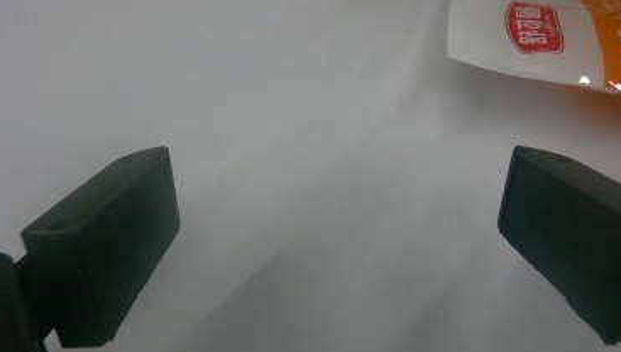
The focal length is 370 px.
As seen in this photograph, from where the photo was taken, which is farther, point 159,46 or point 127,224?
point 159,46

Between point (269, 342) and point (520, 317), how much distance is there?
7.6 cm

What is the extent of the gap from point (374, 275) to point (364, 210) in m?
0.024

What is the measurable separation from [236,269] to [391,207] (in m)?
0.058

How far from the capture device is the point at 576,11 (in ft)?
0.548

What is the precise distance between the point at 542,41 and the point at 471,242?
3.79 inches

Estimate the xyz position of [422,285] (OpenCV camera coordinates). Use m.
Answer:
(0.035, 0.035, 0.116)

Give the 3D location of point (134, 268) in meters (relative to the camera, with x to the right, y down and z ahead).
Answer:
(-0.037, 0.019, 0.078)

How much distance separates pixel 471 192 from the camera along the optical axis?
0.442 feet

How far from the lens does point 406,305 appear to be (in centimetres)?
11.3

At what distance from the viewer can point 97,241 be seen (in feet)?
0.216

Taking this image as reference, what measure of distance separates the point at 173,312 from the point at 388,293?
0.068m

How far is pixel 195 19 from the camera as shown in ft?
0.678

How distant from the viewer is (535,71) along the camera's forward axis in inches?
5.70

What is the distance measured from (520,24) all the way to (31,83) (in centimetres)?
23.4

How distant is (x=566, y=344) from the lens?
10.4cm

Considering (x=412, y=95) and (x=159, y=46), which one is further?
(x=159, y=46)

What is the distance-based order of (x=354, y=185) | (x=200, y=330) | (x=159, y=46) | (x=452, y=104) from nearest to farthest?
1. (x=200, y=330)
2. (x=354, y=185)
3. (x=452, y=104)
4. (x=159, y=46)

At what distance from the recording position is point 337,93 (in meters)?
0.167

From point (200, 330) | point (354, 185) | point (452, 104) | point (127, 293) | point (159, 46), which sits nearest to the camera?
point (127, 293)

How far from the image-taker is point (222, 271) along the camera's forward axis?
0.399 feet

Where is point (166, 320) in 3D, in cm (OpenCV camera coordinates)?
(-4.4, 4.5, 11.4)

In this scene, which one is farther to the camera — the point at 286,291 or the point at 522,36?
the point at 522,36
